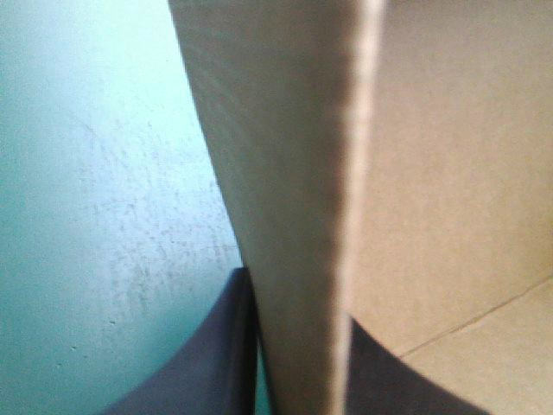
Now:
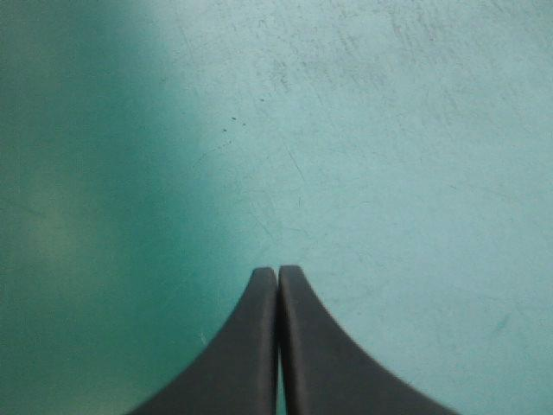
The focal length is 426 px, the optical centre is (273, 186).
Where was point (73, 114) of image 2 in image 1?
out of view
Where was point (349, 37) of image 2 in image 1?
[218, 246]
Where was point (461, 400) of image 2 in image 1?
out of view
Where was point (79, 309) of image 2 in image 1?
out of view
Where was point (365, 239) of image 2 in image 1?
out of view
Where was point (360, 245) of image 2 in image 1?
out of view
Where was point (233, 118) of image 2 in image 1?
[74, 349]
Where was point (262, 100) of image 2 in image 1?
[112, 325]
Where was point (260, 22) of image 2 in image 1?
[125, 213]
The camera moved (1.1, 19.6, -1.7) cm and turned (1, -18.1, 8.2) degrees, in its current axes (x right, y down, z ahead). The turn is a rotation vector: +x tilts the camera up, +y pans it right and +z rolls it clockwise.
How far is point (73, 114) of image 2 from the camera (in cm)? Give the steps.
In image 1: out of view, so can't triangulate
Depth by eye ≈ 37.0 cm
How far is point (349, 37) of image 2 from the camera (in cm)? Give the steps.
In image 1: (218, 246)
Lens distortion: small
Without the rotation = (218, 246) rotated by (-1, 18.1, -8.2) degrees = (363, 252)
Shift in y = 252 - 37 = 215 px
Pixels from centre = 252 - 186 = 66 px
Depth = (focal length * move down - pixels from centre * move ahead) / shift = (426 * 19.6 - 66 * (-1.7)) / 215 = (8349.6 - (-112.2)) / 215 = 8461.8 / 215 = 39.4 cm
